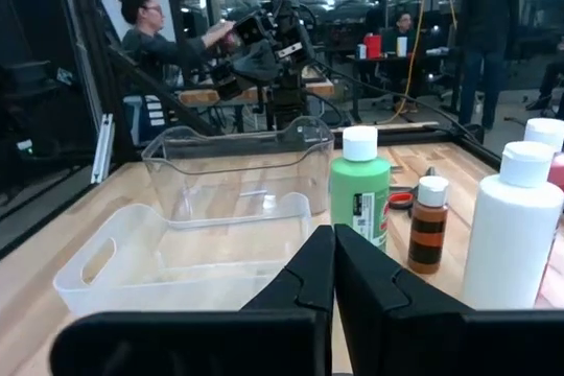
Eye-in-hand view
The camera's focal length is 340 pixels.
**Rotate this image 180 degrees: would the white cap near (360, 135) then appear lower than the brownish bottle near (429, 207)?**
Yes.

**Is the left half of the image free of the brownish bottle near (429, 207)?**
Yes.

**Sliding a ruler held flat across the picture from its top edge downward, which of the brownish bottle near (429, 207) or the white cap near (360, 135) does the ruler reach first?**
The white cap.

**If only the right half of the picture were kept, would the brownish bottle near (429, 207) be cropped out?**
No.

